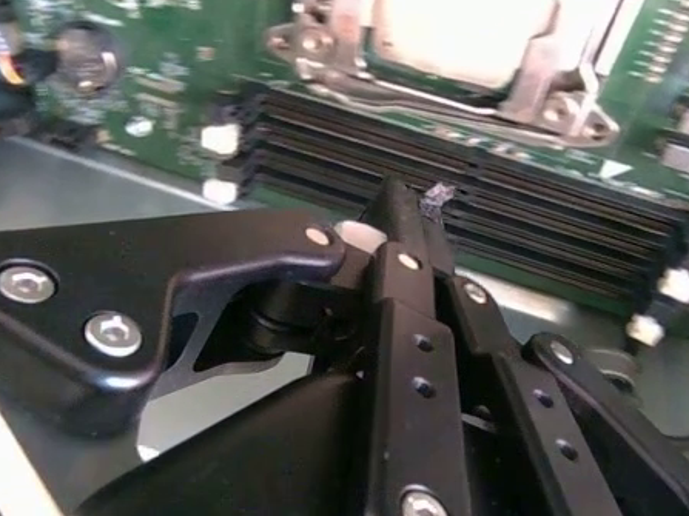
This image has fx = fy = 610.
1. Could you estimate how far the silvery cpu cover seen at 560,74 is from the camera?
6.1 in or so.
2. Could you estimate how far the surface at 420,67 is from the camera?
6.4 in or so.
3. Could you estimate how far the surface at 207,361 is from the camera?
4.1 in or so.
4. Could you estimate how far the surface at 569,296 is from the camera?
8.2 in or so.
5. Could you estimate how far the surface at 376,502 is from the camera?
2.4 in or so.
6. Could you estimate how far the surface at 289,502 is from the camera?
2.6 in or so.
